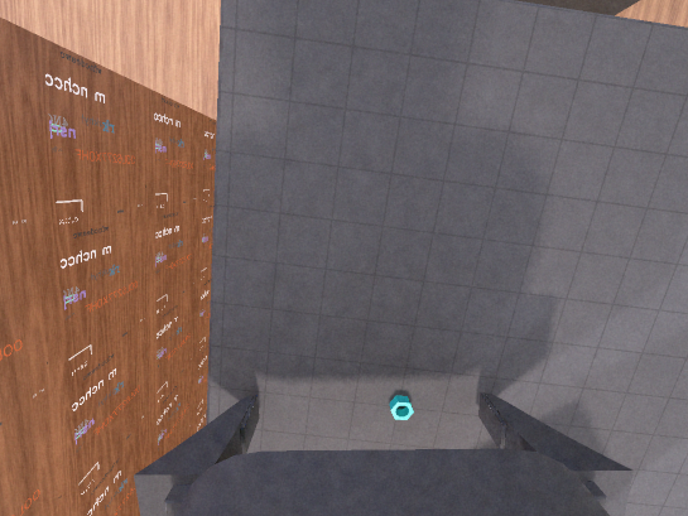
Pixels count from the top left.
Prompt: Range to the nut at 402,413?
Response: roughly 6.1 in

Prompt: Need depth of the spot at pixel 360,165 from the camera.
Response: roughly 5.1 in

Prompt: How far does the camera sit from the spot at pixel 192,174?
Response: roughly 22.1 in

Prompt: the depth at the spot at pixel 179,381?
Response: roughly 24.3 in

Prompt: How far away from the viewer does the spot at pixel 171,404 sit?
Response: roughly 23.2 in

